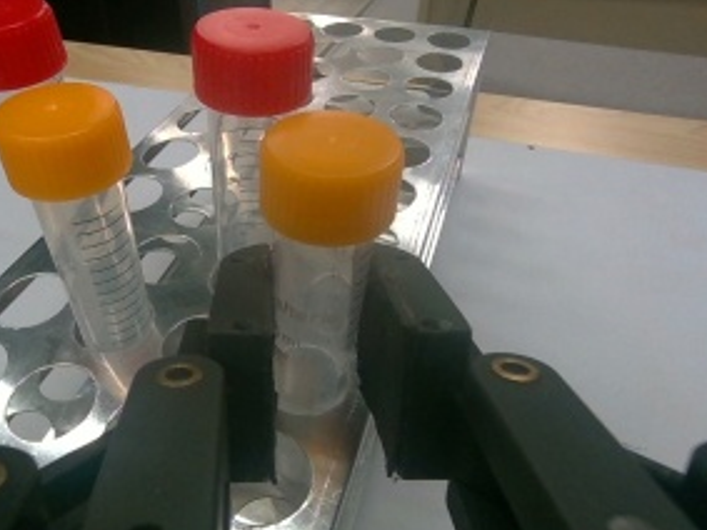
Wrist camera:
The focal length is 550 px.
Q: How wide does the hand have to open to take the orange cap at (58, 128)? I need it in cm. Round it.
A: 2
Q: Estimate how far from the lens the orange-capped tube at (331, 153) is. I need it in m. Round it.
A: 0.07
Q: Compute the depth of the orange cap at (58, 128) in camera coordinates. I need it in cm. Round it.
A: 8
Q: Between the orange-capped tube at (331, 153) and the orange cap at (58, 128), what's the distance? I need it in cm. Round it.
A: 4
